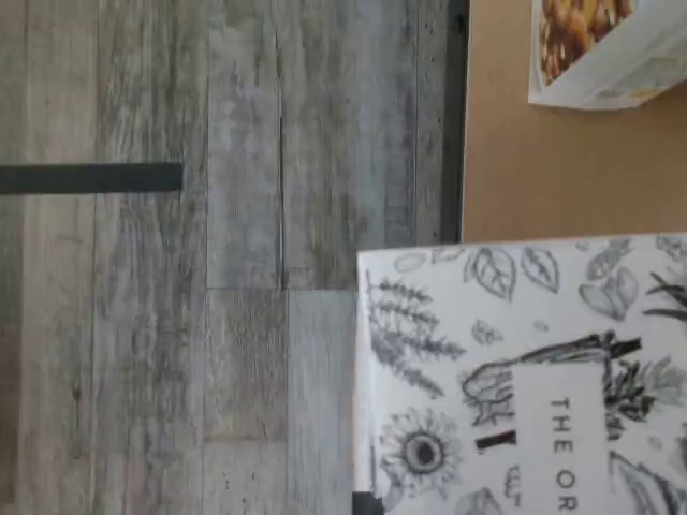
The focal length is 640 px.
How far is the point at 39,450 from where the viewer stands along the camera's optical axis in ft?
1.364

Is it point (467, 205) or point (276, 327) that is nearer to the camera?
point (467, 205)

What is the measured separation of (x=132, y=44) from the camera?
417 mm

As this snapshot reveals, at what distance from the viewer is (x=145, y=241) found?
0.416 metres

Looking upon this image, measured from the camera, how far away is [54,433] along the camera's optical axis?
0.416 meters

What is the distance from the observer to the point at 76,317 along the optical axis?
41.7 cm

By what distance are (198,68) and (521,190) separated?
0.220 m

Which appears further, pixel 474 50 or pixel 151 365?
pixel 151 365

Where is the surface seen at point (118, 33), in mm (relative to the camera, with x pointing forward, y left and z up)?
(417, 150, 151)

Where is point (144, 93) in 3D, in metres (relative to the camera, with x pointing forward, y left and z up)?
(0.416, 0.133, 0.112)

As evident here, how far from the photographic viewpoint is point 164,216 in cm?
41.6

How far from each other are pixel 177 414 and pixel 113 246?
0.115 metres

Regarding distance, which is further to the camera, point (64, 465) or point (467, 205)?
point (64, 465)

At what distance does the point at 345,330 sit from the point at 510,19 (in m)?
0.206

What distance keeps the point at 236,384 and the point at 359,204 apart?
140 mm

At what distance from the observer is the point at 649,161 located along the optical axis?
342 millimetres

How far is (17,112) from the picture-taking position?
418 millimetres

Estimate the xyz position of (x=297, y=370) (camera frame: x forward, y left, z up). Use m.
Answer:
(0.416, 0.035, -0.065)

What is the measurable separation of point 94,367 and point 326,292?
15.6cm

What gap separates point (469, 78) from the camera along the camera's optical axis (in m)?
0.343

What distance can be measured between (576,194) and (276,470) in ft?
0.813
